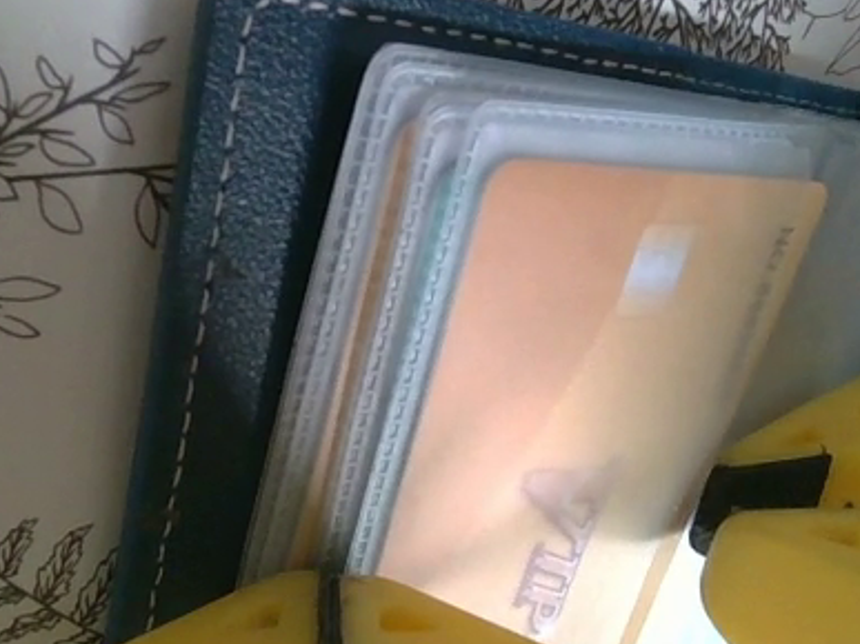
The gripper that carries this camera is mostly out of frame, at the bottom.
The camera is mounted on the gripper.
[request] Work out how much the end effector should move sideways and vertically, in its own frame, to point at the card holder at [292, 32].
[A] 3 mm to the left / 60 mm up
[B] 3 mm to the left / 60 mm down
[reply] A
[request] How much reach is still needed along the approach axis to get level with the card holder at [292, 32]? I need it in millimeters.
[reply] 6 mm.
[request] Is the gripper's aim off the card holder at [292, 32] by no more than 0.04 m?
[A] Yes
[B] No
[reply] B
